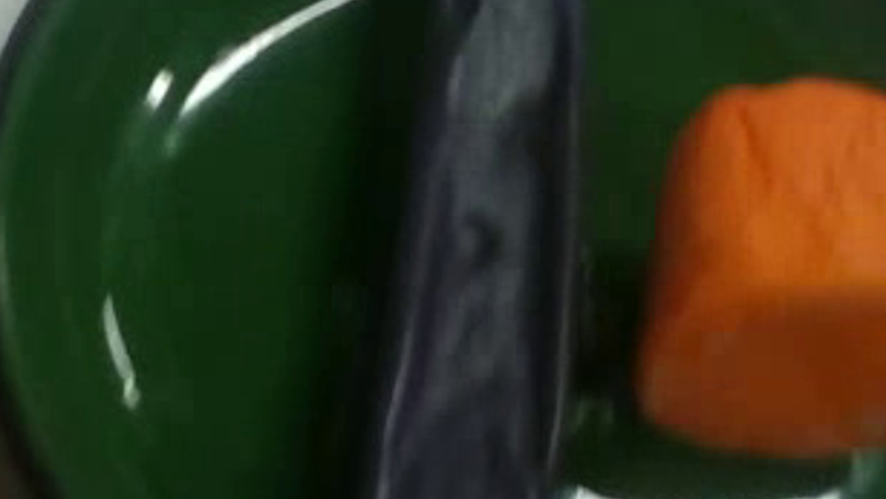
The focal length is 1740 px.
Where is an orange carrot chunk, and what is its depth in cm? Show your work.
Position in the image: (809, 266)
Opposite edges: (800, 457), (851, 86)
Apparent size = √((851 − 800)² + (457 − 86)²) = 374 px
True size ≈ 6.9 cm
Depth = focal length × true size / apparent size = 1740 × 6.9 / 374 = 32.1 cm
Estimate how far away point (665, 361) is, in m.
0.314
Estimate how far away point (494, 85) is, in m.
0.322
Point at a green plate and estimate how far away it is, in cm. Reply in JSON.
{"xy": [168, 307], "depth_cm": 35.0}
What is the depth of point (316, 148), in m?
0.364
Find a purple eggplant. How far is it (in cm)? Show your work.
Position in the image: (468, 307)
Opposite edges: (403, 209), (575, 230)
Apparent size = √((575 − 403)² + (230 − 209)²) = 173 px
True size ≈ 3.1 cm
Depth = focal length × true size / apparent size = 1740 × 3.1 / 173 = 31.2 cm
